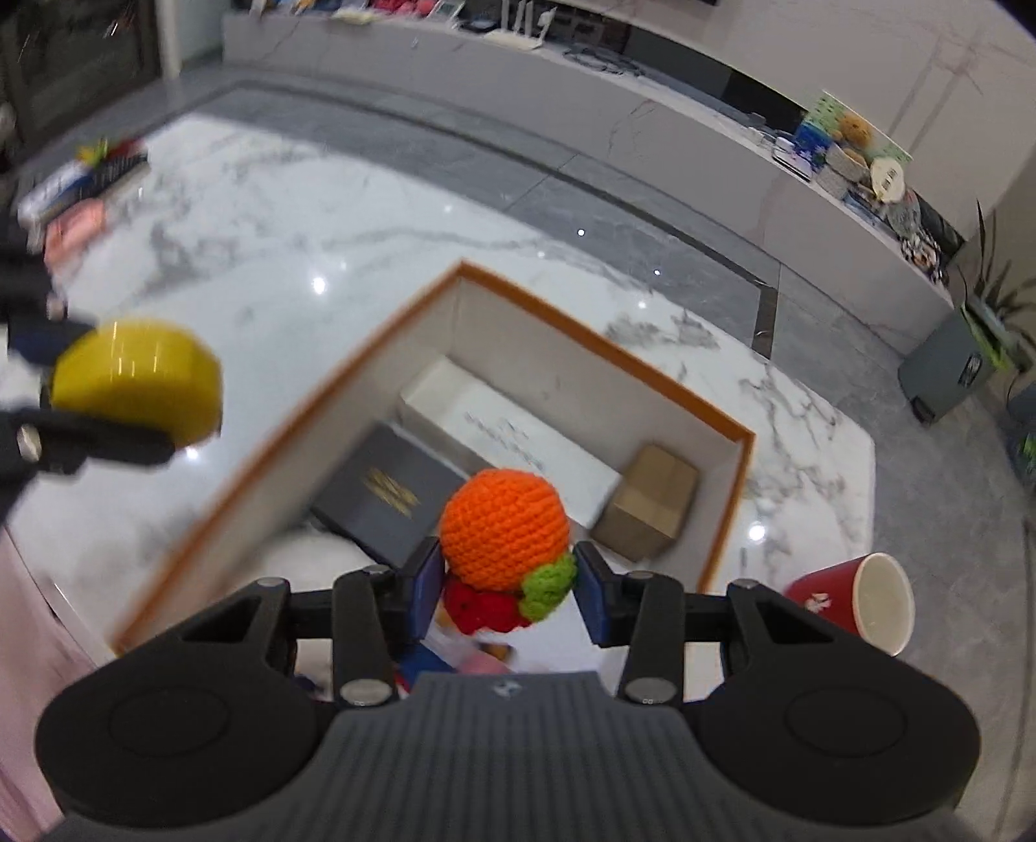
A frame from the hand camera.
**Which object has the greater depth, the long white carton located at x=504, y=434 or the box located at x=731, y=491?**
The long white carton, I'd say.

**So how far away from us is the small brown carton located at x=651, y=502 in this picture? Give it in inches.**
The camera is 11.3 inches from the small brown carton located at x=651, y=502.

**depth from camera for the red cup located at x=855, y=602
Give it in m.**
The camera is 0.244 meters from the red cup located at x=855, y=602.

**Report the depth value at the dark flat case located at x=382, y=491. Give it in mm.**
About 282 millimeters.

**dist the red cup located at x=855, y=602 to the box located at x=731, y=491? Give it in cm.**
Looks like 13.0 centimeters.

